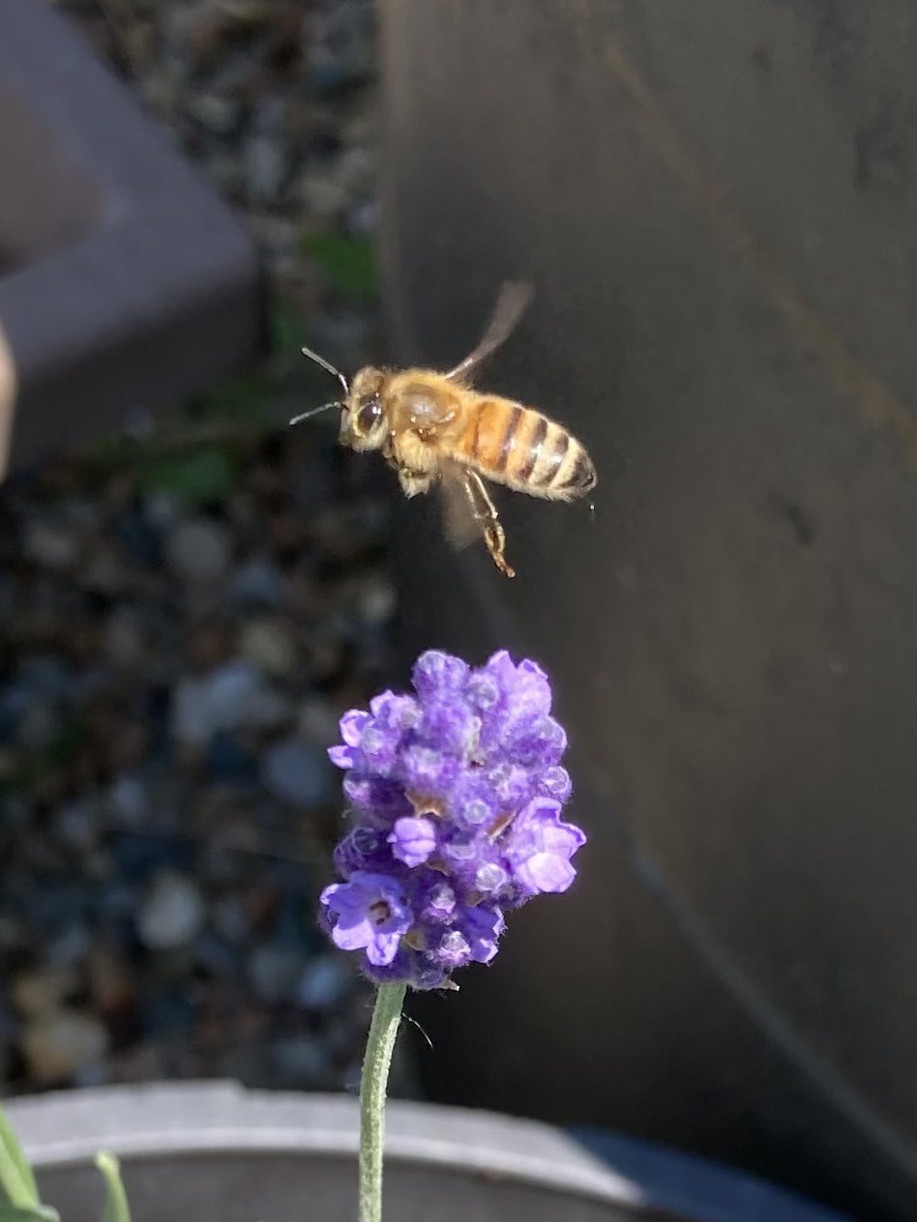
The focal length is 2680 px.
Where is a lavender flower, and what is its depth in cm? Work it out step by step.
Location: (448, 816)
Endpoints: (397, 980), (501, 653)
Size in the image = sqrt((501 - 397)^2 + (980 - 653)^2) = 343 px
Physical size ≈ 2.4 cm
Depth = focal length * physical size / size in the image = 2680 * 2.4 / 343 = 18.8 cm
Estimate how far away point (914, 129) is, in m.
0.216
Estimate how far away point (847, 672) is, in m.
0.244
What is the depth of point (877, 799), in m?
0.250
